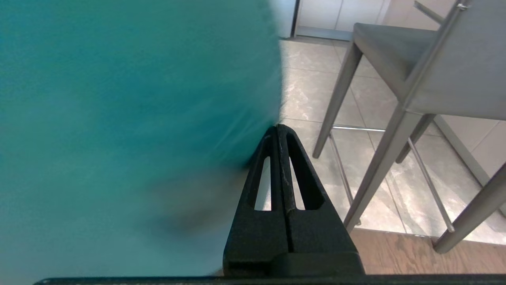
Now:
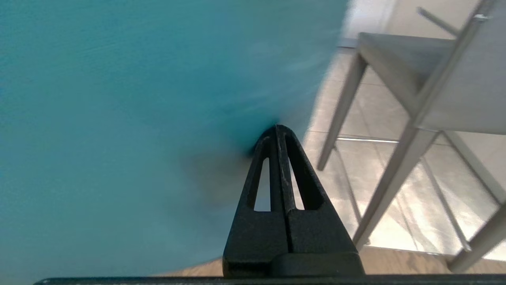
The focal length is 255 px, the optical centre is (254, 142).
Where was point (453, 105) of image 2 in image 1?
[438, 89]
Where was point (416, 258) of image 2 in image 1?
[404, 240]
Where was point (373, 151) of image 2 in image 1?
[367, 140]
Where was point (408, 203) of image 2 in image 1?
[399, 189]
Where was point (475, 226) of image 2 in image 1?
[460, 210]
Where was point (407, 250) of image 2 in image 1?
[396, 232]
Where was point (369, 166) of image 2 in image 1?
[362, 154]
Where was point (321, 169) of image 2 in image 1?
[316, 157]
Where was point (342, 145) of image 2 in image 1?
[337, 134]
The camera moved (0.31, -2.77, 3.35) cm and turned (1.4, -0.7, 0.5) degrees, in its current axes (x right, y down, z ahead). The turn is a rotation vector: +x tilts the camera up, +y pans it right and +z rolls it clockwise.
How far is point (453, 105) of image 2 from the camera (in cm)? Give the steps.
Same point in image 1: (438, 89)
Lens distortion: small
Without the rotation = (438, 89) rotated by (-1.4, 0.7, -0.5) degrees = (441, 93)
Disparity in x = 441 - 453 = -12 px
Pixels from centre = 441 - 254 = 187 px
Depth = (focal length * move right - pixels from centre * move ahead) / disparity = (255 * 0.31 - 187 * 3.35) / (-12) = (79.05 - 626.45) / (-12) = -547.4 / (-12) = 45.6 cm
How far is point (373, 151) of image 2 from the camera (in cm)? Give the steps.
Same point in image 1: (367, 140)
Lens distortion: small
Without the rotation = (367, 140) rotated by (-1.4, 0.7, -0.5) degrees = (371, 145)
Disparity in y = 145 - 151 = -6 px, too small to triangulate
Depth by eye: about 126.8 cm
